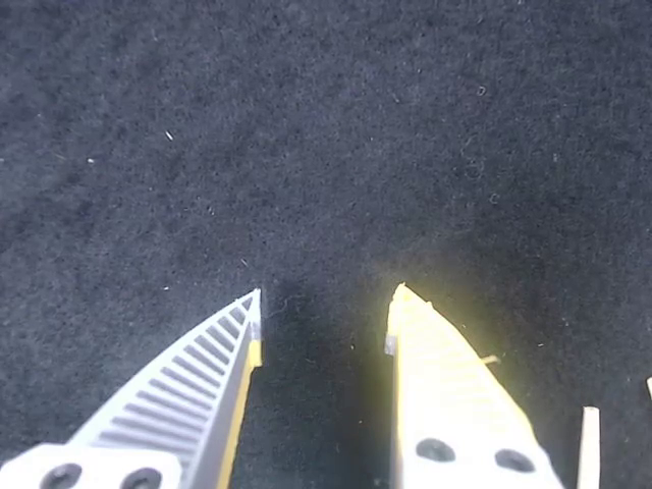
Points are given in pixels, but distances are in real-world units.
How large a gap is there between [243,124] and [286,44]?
0.03 meters

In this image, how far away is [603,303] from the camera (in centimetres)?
14.4

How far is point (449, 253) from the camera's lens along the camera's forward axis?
0.14m

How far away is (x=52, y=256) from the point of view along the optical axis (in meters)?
0.13

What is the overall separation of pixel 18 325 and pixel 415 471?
0.370ft

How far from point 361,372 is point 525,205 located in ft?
0.23

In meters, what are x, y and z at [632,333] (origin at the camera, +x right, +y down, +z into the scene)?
(0.099, 0.030, 0.146)

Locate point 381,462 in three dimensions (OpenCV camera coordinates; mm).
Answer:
(20, 66, 137)

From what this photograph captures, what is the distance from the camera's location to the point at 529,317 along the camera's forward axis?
142 mm

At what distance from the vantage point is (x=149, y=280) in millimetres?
130

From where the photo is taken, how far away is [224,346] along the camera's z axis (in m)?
0.10

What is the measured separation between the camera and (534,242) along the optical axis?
141 millimetres

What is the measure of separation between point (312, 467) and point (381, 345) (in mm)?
40

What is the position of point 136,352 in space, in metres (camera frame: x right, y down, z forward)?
(-0.050, 0.032, 0.130)

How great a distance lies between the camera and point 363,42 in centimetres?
13.4

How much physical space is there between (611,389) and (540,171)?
2.84 inches

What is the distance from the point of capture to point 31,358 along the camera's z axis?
0.13 m

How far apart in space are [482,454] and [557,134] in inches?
4.13
